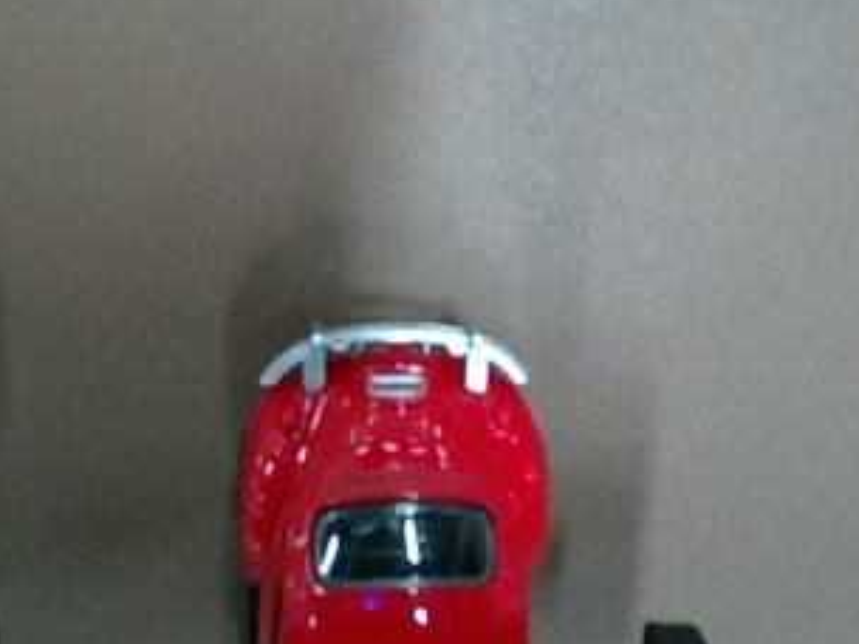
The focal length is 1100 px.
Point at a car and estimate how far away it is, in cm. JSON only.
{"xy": [391, 487], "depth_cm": 14.6}
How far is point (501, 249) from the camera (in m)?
0.17
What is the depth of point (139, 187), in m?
0.16
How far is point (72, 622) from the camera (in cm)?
17.7
